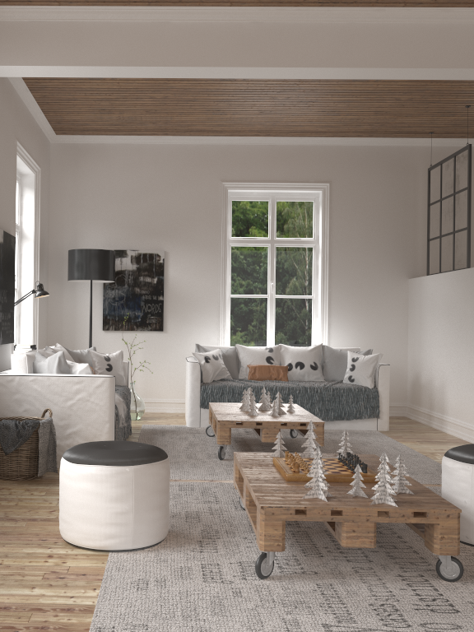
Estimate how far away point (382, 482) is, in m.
2.87
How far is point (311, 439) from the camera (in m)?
3.84
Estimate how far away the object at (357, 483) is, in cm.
304.2
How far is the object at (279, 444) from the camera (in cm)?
390.5
